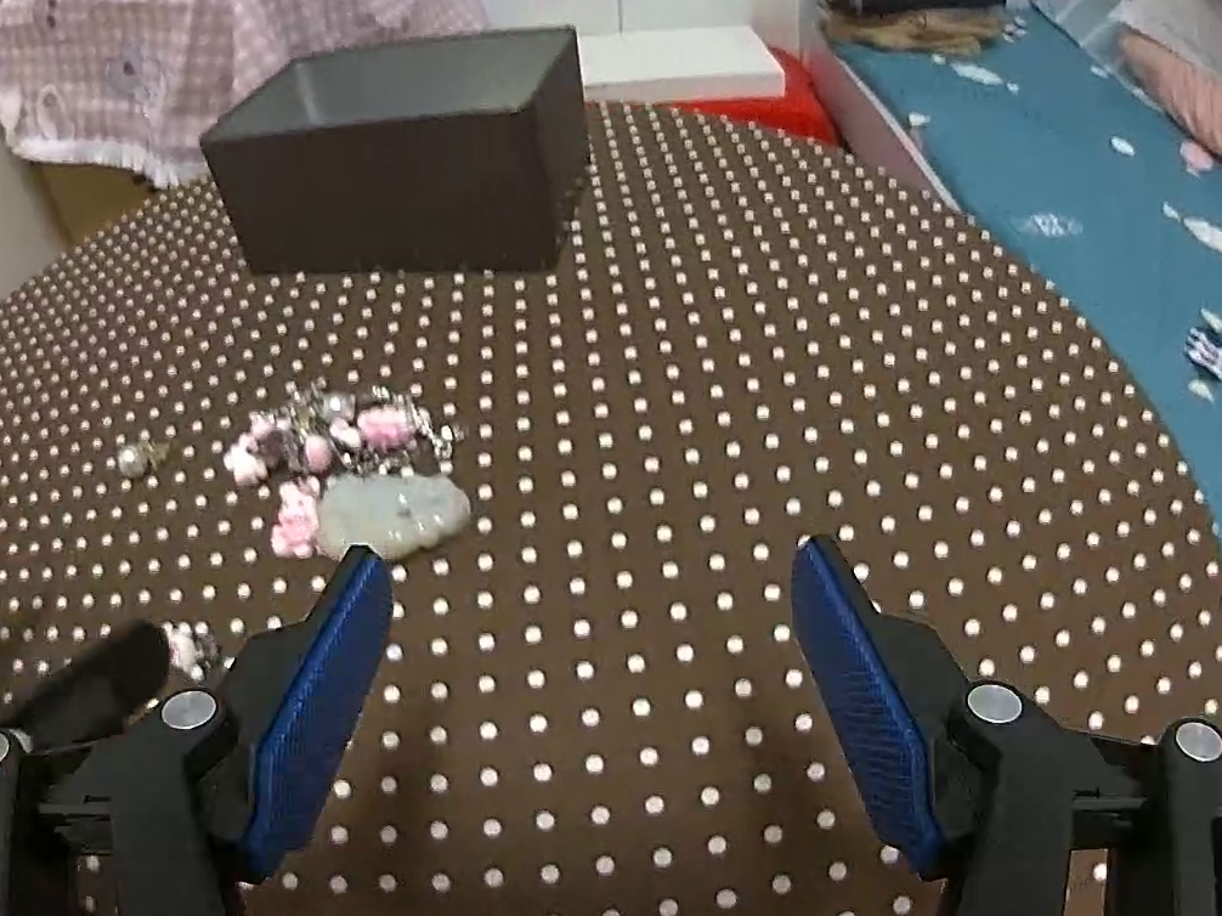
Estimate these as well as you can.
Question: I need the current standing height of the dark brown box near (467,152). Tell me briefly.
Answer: I'd say 6.8 centimeters.

